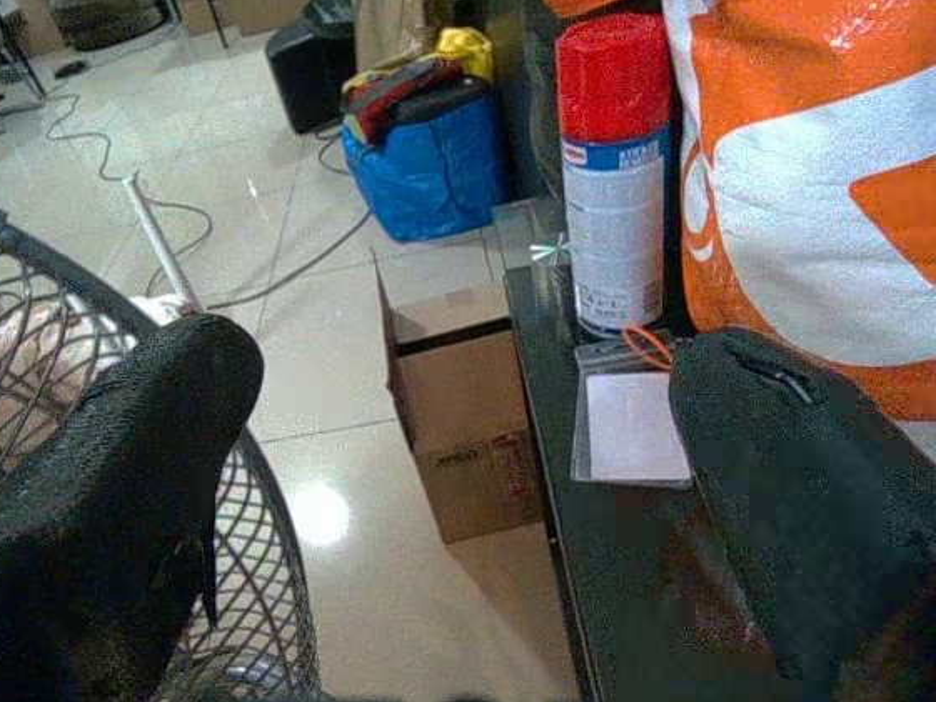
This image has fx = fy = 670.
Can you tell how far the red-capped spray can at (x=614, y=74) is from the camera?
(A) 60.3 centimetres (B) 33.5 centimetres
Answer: (B) 33.5 centimetres
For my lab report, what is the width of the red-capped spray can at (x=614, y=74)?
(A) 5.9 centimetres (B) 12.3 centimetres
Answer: (A) 5.9 centimetres
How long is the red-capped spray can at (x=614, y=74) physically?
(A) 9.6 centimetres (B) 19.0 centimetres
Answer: (B) 19.0 centimetres
